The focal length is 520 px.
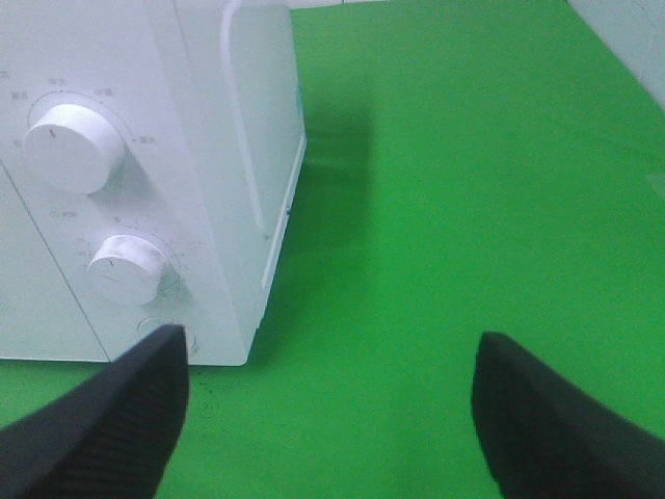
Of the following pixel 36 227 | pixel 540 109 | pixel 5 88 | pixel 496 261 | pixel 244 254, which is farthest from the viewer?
pixel 540 109

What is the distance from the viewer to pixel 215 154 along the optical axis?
10.73 inches

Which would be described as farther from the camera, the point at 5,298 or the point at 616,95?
the point at 616,95

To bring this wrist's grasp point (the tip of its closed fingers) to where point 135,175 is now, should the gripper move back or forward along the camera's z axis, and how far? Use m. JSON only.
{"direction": "forward", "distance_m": 0.126}

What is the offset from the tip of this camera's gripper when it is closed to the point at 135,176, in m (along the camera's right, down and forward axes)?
(-0.094, -0.057, 0.127)

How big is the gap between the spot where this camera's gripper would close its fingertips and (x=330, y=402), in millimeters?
219

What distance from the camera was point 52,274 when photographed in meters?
0.30

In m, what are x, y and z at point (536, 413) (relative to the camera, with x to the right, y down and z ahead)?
(0.037, 0.034, 0.096)

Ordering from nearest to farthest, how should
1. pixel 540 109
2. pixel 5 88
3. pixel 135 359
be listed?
pixel 135 359 < pixel 5 88 < pixel 540 109

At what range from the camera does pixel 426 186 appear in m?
0.50

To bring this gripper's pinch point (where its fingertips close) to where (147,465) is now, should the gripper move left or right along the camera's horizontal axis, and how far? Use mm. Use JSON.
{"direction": "left", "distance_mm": 33}

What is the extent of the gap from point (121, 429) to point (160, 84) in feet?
0.56

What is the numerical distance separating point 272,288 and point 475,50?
0.52 meters

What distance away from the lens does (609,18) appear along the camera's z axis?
0.71m

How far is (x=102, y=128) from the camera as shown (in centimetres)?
22.6

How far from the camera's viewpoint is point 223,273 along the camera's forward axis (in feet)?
0.94

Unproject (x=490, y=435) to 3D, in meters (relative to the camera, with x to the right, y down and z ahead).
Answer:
(0.034, 0.044, 0.113)

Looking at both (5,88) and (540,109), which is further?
(540,109)

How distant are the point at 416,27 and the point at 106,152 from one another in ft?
2.33

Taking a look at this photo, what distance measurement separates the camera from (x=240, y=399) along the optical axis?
13.08 inches

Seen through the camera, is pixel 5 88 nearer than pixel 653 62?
Yes

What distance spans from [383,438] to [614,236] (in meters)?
0.26

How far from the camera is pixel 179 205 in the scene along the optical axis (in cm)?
25.7

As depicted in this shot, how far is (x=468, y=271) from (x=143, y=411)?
347mm

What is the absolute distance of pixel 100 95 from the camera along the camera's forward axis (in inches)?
8.72

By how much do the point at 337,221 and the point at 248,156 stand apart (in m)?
0.16

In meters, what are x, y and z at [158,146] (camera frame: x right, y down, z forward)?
(-0.079, -0.038, 0.236)
